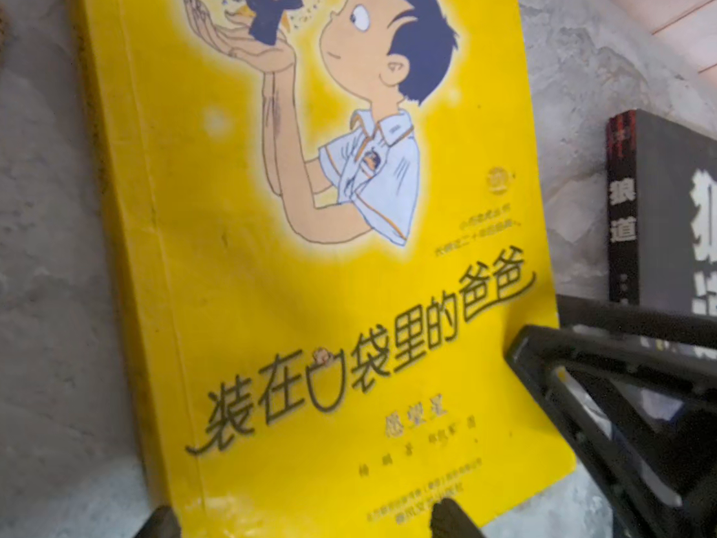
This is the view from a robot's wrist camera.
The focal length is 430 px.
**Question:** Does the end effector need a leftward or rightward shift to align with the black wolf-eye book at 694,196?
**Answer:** Right

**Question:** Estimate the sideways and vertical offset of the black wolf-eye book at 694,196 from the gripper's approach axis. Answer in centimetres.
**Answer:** 19.5 cm right, 2.1 cm up

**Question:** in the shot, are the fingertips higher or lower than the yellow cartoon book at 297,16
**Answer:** Lower

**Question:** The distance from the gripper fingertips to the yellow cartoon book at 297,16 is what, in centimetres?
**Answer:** 12.2 cm

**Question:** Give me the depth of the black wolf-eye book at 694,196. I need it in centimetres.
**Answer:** 21.8 cm

